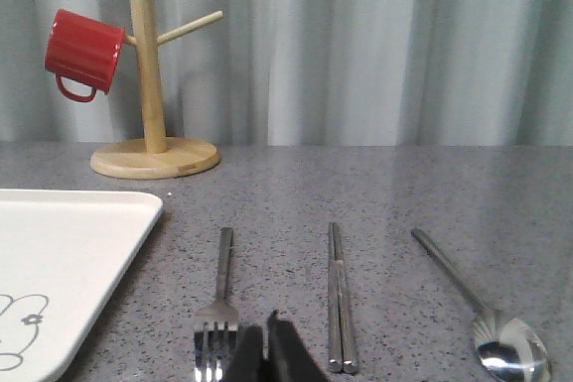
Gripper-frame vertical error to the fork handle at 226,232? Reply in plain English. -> For the arm to point straight at the fork handle at 226,232, its up/down shift in the tool frame is 73 mm down.
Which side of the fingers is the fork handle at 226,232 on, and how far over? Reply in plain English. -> It's 32 mm left.
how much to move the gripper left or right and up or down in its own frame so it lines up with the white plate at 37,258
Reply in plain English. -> It's 166 mm left and 76 mm down in the gripper's frame.
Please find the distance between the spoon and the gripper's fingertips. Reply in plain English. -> roughly 186 mm
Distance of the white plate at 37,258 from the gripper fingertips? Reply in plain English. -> Around 292 mm to the white plate.
